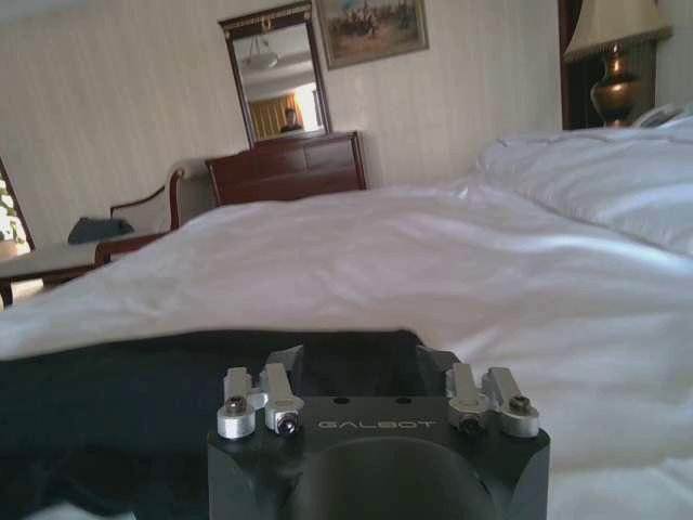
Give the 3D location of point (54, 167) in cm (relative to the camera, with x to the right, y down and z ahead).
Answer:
(-259.8, -87.4, 380.5)

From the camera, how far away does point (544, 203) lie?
84.4 centimetres

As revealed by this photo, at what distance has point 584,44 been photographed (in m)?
1.975

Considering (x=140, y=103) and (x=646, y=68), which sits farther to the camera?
(x=140, y=103)

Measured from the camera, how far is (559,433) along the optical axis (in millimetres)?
256

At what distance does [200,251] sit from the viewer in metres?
0.962

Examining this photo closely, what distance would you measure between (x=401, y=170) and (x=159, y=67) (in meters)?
2.164

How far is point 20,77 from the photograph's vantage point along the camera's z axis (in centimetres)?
360.6

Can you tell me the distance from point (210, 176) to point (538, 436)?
3353 millimetres

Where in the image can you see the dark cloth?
(120, 395)

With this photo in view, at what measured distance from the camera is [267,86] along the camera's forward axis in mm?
3381

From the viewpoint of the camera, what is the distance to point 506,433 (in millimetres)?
120

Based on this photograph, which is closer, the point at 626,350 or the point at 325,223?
the point at 626,350

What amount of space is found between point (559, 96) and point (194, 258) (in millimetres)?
3275

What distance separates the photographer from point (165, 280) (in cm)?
77.8

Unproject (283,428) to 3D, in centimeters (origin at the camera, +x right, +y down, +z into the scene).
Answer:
(-1.7, 4.7, 12.1)

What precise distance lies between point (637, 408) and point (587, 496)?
8.0 cm
